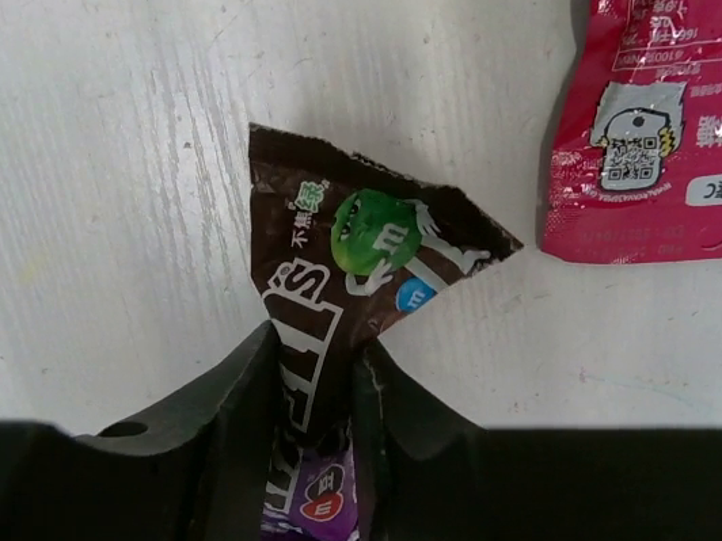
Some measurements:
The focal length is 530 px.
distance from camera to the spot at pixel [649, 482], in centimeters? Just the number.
3.2
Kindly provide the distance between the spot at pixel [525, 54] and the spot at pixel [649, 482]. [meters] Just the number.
0.123
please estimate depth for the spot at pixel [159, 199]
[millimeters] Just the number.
144
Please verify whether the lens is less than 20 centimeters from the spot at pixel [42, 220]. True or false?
True.
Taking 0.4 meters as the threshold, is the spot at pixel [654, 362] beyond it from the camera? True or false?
False.
